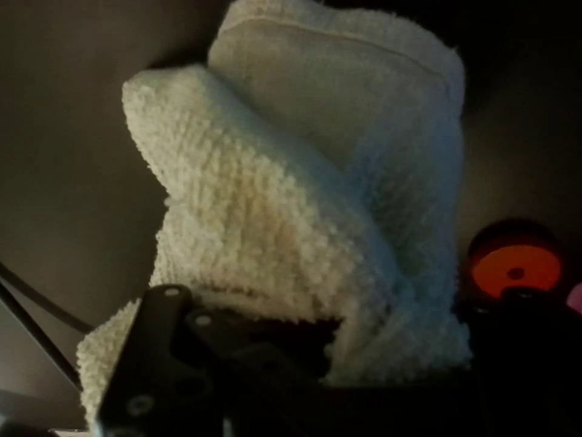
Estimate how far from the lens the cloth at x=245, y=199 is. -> 0.120 m
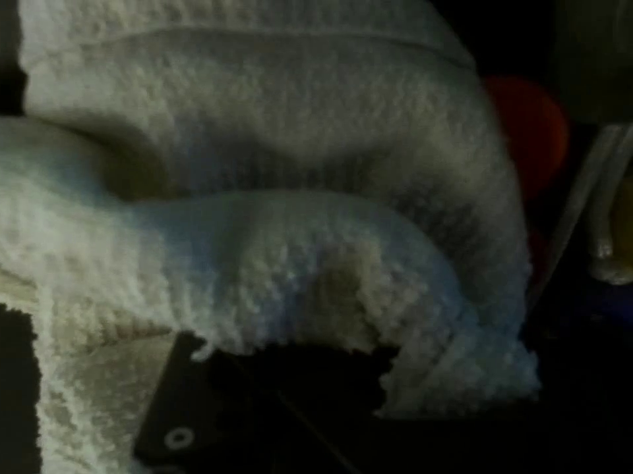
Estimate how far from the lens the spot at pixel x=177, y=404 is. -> 0.089 m
